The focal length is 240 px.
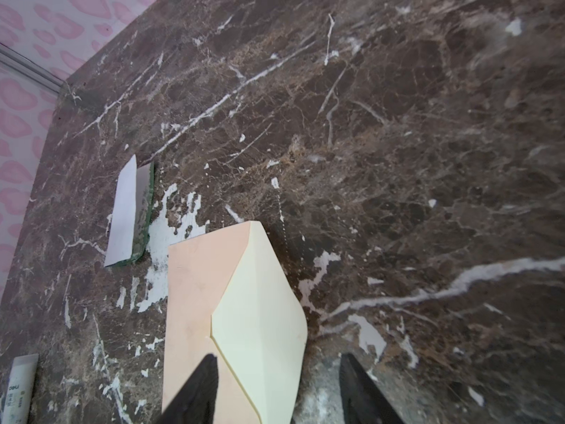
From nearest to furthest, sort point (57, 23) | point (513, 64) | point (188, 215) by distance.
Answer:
point (513, 64) < point (188, 215) < point (57, 23)

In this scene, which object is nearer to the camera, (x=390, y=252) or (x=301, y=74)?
(x=390, y=252)

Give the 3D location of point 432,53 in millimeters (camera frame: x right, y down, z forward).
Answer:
(110, -109, 177)

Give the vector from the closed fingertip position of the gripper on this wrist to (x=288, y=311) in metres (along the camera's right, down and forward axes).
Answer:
(0.008, 0.019, 0.083)

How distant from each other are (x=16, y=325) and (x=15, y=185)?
343mm

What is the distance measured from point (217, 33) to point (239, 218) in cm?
25.2

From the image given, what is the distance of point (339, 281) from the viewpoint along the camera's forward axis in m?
0.171

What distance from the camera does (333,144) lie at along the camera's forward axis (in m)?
0.198

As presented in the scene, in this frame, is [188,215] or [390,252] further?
[188,215]

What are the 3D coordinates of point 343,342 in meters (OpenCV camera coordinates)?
(0.041, 0.082, 0.161)

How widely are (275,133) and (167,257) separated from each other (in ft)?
0.566

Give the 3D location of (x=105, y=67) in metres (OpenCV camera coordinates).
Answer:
(-0.367, -0.280, 0.482)

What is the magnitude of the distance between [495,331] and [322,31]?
0.844 ft

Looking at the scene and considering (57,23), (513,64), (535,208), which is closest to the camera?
(535,208)

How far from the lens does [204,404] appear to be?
0.074m

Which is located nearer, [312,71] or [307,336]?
[307,336]

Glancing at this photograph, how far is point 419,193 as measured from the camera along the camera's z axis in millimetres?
160

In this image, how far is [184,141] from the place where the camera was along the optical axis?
0.971 feet

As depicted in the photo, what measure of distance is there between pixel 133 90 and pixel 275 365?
446 millimetres

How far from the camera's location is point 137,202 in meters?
0.304

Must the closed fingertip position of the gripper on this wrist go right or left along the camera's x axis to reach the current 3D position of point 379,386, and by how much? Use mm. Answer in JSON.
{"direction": "right", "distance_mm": 63}

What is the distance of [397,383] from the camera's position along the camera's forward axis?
0.468ft

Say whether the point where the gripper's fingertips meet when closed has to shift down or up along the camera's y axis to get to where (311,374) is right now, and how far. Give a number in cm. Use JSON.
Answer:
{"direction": "down", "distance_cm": 5.5}

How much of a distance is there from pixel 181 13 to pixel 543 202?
1.613ft

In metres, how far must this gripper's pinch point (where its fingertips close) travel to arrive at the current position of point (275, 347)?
0.088

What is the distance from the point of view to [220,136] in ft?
0.873

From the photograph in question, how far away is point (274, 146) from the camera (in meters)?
0.227
